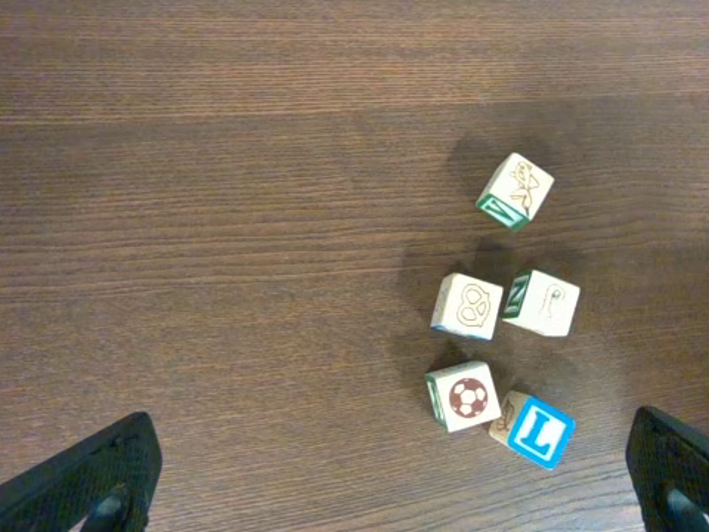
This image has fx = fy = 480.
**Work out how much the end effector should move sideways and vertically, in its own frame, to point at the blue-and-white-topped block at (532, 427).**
Move the gripper 7.3cm to the right and 11.9cm down.

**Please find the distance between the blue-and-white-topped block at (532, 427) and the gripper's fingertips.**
Distance is 18.7cm.

